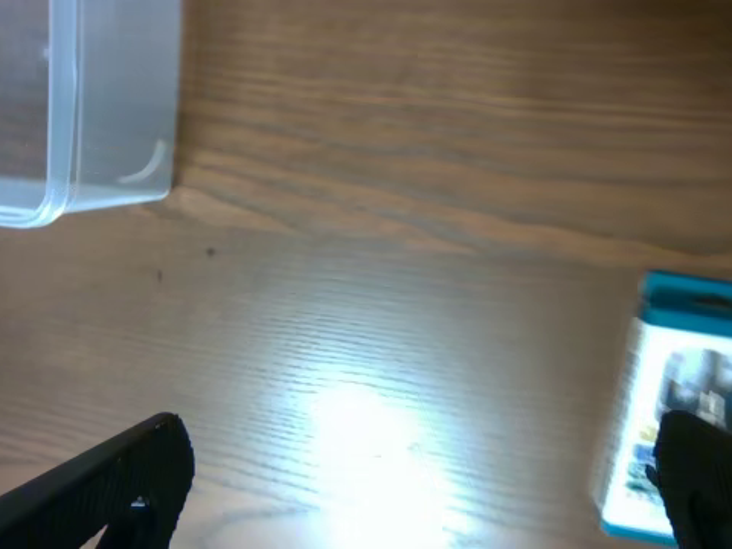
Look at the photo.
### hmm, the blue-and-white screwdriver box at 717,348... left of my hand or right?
right

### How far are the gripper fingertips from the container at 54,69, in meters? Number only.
0.211

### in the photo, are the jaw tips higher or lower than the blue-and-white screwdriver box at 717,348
lower

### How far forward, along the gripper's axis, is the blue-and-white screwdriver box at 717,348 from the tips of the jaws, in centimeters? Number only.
14.4

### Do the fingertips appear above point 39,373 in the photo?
no

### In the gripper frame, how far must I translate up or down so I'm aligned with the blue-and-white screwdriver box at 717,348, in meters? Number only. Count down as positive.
0.070

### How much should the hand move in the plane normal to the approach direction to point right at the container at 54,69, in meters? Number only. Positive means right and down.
[-0.145, -0.064]

